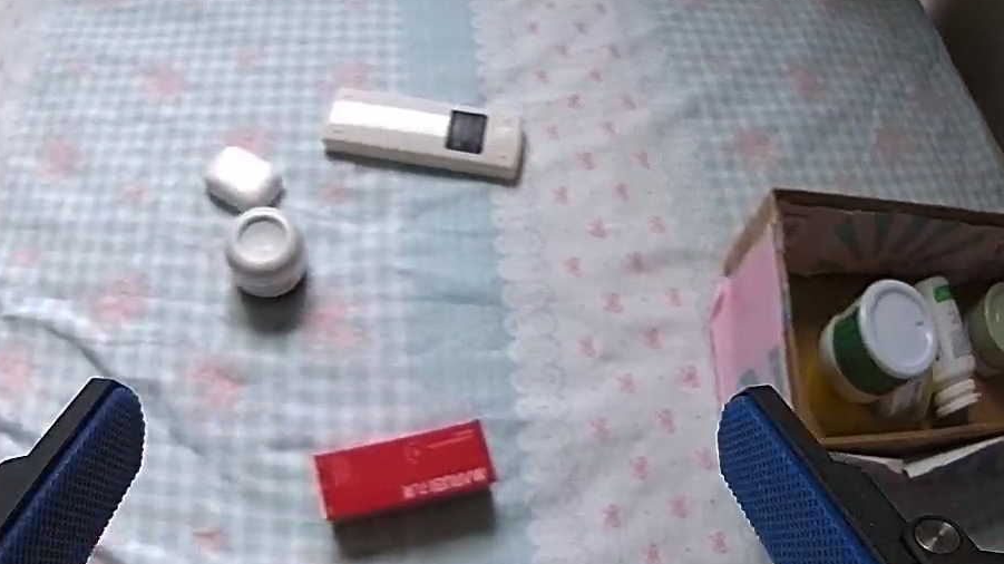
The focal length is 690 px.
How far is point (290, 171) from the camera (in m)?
0.538
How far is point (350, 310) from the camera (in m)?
0.476
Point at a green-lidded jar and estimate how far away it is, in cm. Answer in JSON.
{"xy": [876, 348], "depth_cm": 35.4}
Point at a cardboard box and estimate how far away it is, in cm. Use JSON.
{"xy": [808, 252], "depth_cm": 46.1}
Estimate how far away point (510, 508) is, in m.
0.402
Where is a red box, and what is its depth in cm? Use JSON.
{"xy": [442, 464], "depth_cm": 38.3}
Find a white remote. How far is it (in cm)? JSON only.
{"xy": [374, 126], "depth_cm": 54.3}
